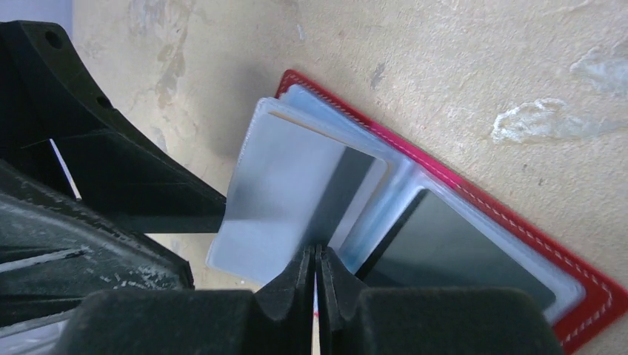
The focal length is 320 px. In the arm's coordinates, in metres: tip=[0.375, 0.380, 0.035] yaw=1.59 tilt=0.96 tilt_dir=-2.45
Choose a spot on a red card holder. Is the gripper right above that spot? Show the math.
Red card holder: pixel (603, 306)
Spot straight below the gripper: (328, 234)
Gap right in the picture ≈ 0.101 m
Gap up in the picture ≈ -0.006 m
Picture right, in the arm's axes = (cos(yaw), sin(yaw)) = (cos(1.59), sin(1.59)) = (-0.019, 1.000)
Picture up, in the arm's axes = (-sin(yaw), cos(yaw)) = (-1.000, -0.019)
Move = gap right · picture right + gap up · picture up = 0.101 · (-0.019, 1.000) + (-0.006) · (-1.000, -0.019) = (0.004, 0.101) m
Goal = tip + move = (0.375, 0.380) + (0.004, 0.101) = (0.379, 0.481) m
Length of the move = √(0.004² + 0.101²) = 0.101 m
Lined up (within 0.02 m)? 0.101 ≥ 0.02, so no
